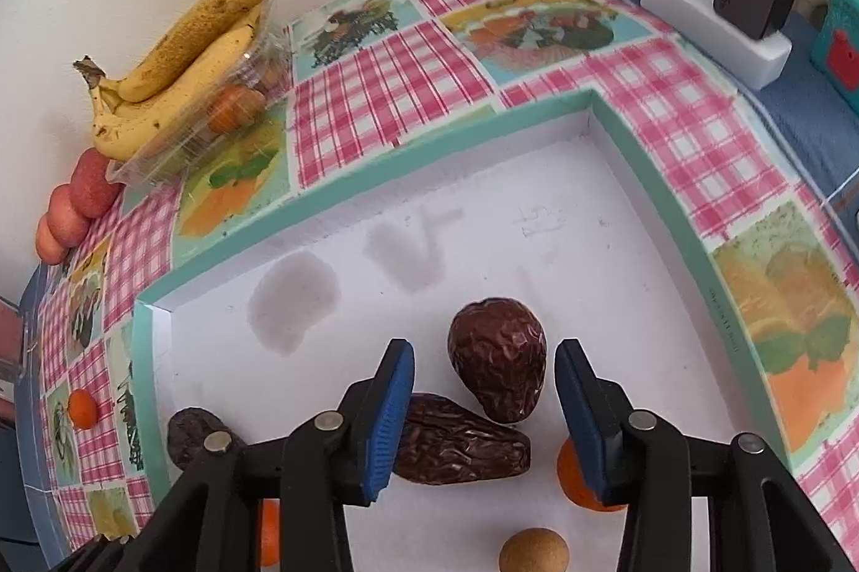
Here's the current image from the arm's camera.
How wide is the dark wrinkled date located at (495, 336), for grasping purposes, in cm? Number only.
3.1
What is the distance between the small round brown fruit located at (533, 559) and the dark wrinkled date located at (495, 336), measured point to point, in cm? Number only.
8.0
